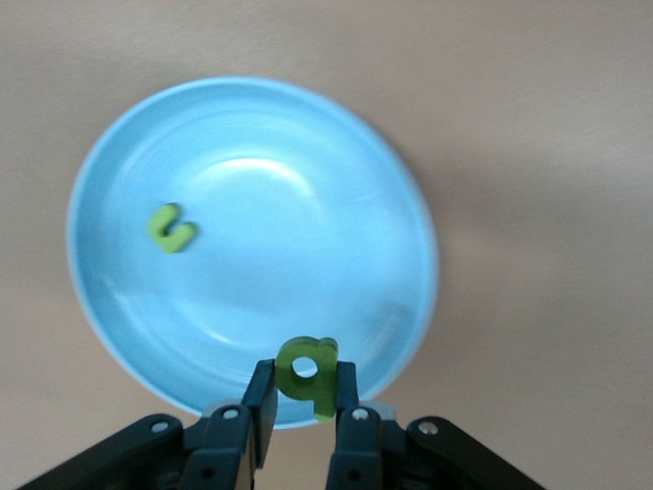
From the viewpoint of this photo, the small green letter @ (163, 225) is 22.4 cm away.
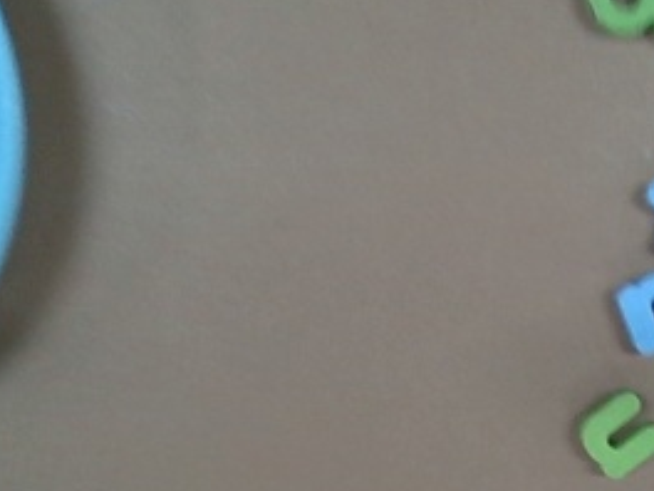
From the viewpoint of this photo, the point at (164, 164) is 32.4 cm away.
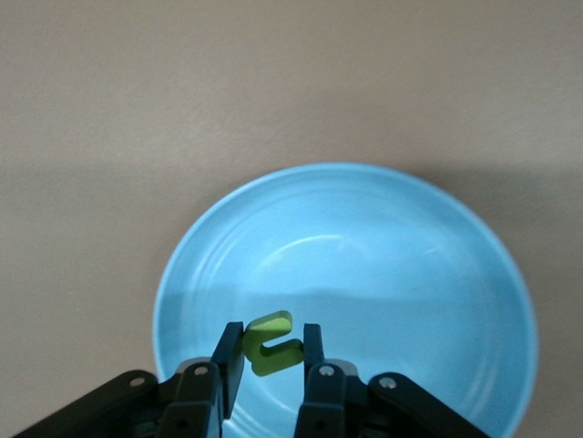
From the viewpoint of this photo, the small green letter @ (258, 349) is 15.1 cm away.
